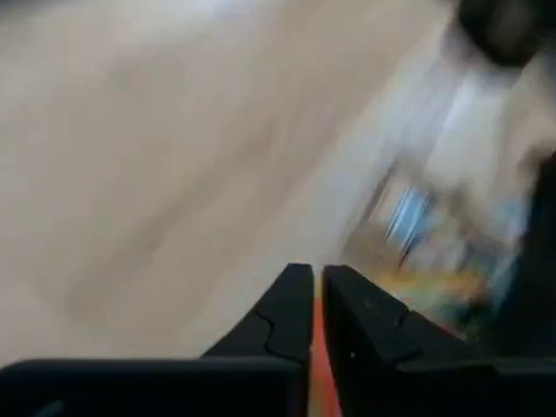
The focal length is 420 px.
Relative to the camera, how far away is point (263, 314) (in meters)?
0.07

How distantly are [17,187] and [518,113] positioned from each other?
33.2 centimetres

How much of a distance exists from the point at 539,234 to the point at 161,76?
157 millimetres

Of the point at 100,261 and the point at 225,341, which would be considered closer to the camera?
the point at 225,341

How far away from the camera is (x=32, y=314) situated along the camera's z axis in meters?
0.11

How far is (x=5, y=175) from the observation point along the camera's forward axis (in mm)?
127

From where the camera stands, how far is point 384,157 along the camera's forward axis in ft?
0.70

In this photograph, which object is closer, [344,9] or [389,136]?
[389,136]

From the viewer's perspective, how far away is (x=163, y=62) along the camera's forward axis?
0.605 ft

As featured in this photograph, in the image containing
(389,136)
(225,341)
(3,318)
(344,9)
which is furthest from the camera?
(344,9)

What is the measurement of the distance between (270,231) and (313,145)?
0.06m

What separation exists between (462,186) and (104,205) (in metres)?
0.18

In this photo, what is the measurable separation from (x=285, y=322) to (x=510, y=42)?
116 millimetres

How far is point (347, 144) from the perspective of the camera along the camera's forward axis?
0.675 feet

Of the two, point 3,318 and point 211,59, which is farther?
point 211,59

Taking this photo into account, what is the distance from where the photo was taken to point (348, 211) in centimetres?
17.9

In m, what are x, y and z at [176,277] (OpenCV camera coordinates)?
(-0.032, 0.022, 0.131)

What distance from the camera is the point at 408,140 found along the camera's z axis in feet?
0.76

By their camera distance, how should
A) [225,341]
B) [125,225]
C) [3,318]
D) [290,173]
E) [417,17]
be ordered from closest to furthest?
[225,341], [3,318], [125,225], [290,173], [417,17]

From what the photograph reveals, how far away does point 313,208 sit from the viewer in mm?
172

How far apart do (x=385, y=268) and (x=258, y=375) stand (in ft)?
0.47

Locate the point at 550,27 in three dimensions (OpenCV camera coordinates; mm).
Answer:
(76, -50, 114)

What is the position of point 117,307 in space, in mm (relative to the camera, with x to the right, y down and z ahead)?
(-46, 28, 119)
